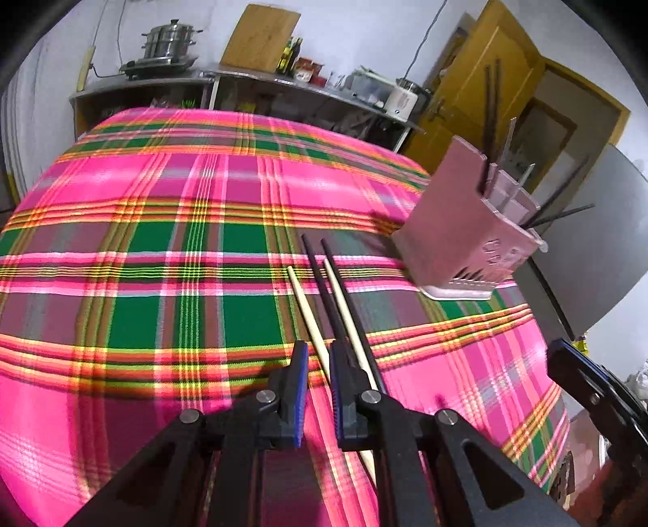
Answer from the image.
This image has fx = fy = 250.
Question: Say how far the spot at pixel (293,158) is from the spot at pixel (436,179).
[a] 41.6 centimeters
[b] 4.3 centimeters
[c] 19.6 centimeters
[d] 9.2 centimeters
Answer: c

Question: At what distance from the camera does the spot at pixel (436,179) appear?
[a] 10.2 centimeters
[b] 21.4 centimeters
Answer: b

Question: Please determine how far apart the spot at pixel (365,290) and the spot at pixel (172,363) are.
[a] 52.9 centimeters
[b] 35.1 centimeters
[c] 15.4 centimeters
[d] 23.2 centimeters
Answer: c

